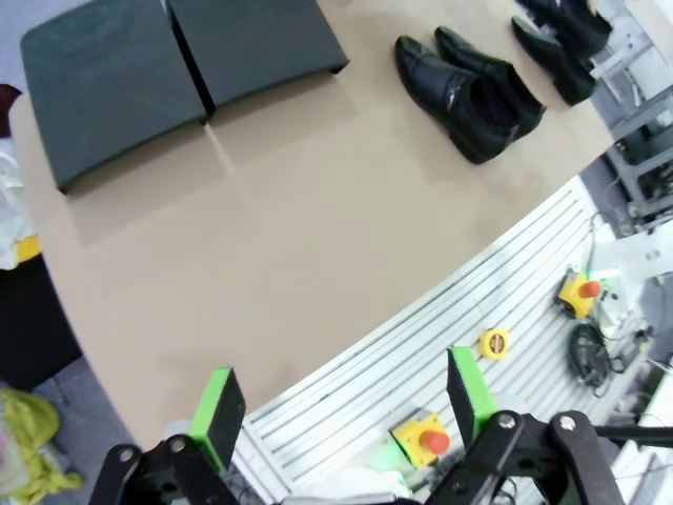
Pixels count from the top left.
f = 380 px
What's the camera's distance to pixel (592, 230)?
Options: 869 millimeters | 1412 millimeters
869 millimeters
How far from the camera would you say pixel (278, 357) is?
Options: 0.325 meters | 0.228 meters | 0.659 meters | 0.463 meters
0.463 meters
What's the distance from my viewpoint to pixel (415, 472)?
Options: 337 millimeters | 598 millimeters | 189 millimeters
598 millimeters
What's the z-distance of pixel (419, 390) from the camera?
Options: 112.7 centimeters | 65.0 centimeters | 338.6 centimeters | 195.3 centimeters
65.0 centimeters
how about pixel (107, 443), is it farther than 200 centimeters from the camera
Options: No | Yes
No
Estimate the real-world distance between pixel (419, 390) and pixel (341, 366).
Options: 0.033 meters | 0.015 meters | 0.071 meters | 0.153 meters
0.153 meters
